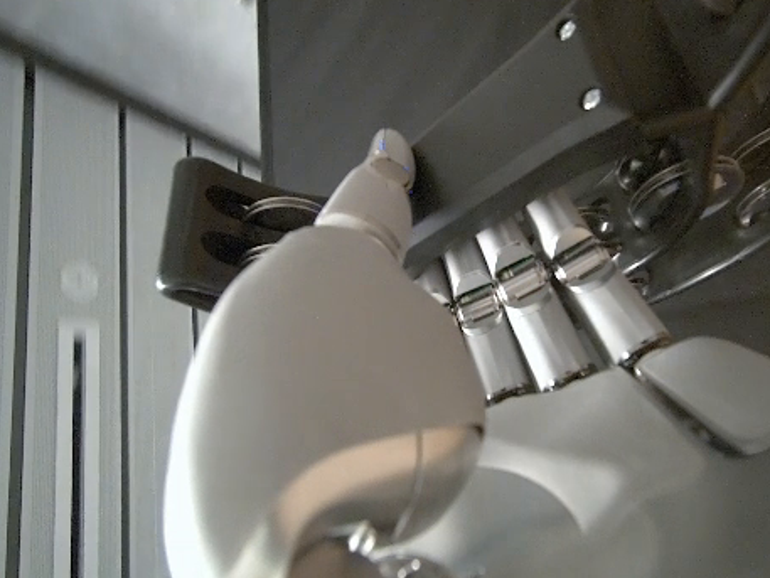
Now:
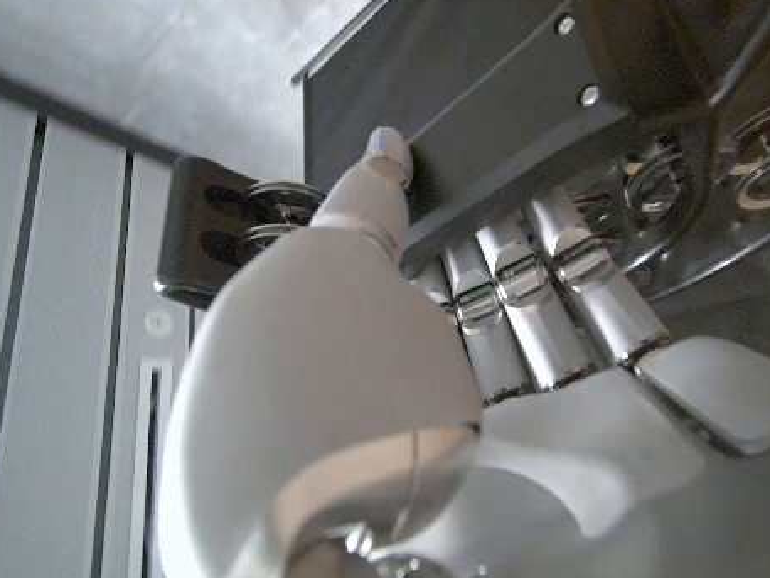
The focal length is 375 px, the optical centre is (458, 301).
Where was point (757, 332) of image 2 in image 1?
out of view
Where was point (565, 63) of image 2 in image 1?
moved
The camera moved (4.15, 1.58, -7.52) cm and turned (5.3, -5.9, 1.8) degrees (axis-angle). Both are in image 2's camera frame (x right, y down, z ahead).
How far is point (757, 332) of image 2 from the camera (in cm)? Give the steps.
In image 1: out of view, so can't triangulate
Estimated depth ≈ 41.9 cm
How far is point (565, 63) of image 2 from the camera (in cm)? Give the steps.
In image 1: it moved, so can't triangulate
Estimated depth ≈ 9.1 cm
